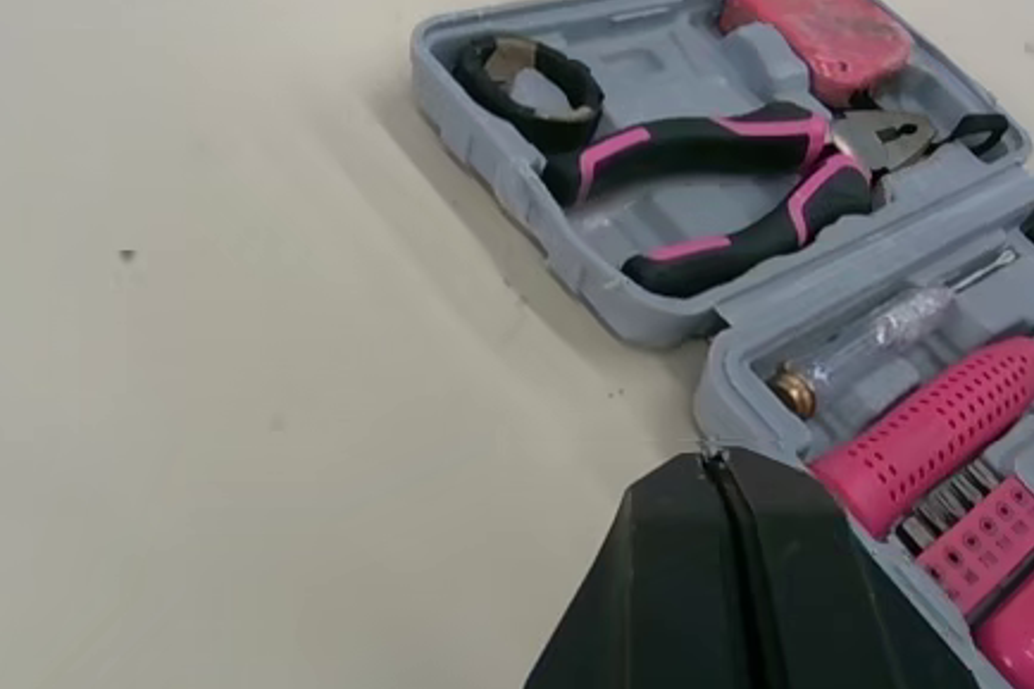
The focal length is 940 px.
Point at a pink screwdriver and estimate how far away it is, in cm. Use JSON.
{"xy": [877, 473], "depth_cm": 20.5}
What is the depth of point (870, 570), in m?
0.07
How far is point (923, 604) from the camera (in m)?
0.19
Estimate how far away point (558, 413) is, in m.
0.21
